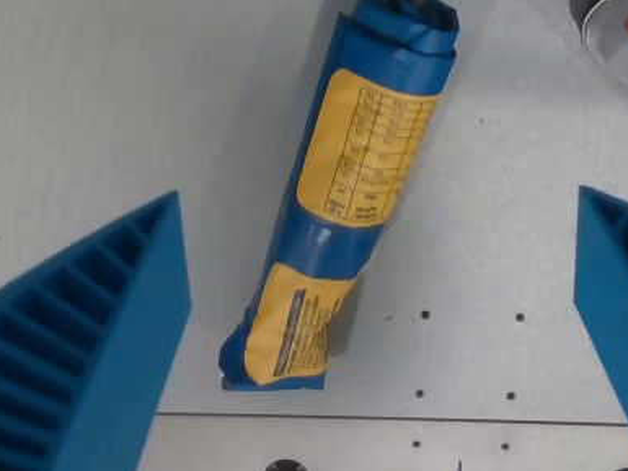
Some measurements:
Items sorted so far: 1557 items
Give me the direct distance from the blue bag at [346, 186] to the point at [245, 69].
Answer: 0.055 meters
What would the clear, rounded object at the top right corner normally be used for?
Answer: Probably holding things, but too little shows
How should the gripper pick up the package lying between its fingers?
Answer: Gently, around the middle, without crushing it
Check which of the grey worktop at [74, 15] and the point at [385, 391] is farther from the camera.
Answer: the point at [385, 391]
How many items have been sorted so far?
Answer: 1557 items
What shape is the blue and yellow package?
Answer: It is a long, roughly cylindrical roll that flattens out at its lower end.
